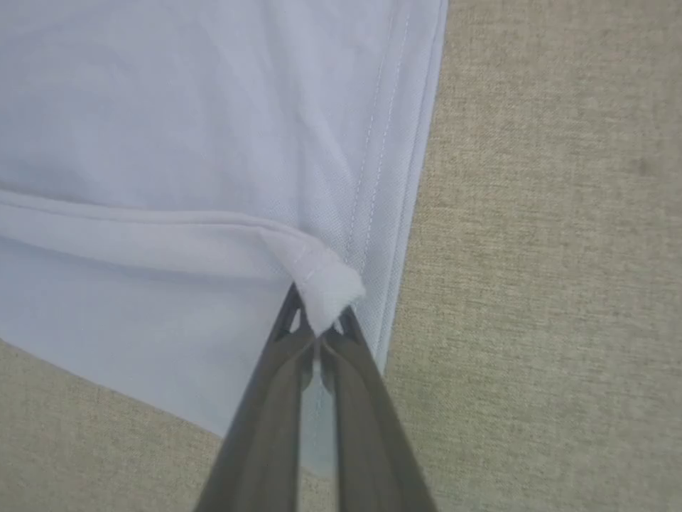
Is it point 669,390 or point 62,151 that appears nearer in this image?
point 669,390

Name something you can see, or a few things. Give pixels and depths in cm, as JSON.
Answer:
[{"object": "garment", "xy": [131, 142], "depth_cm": 15.0}]

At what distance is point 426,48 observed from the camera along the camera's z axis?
0.140 meters

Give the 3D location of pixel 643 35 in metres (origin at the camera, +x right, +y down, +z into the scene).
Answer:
(0.111, -0.080, 0.133)

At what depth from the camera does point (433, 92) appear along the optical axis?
0.139 m

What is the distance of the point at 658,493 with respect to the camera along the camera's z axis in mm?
123

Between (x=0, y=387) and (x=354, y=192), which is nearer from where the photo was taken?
(x=354, y=192)

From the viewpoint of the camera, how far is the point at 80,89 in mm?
157

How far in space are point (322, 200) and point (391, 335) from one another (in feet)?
0.187

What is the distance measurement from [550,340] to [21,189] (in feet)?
0.790

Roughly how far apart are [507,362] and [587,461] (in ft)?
0.137

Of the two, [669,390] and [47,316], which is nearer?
[669,390]

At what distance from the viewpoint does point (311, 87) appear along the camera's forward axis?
0.139m

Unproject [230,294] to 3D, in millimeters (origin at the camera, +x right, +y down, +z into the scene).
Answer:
(-45, 16, 141)

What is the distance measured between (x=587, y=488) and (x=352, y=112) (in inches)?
6.21

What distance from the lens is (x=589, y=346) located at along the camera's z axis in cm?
12.7

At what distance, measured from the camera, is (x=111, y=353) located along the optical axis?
14.8 cm

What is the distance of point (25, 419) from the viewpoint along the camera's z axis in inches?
6.14
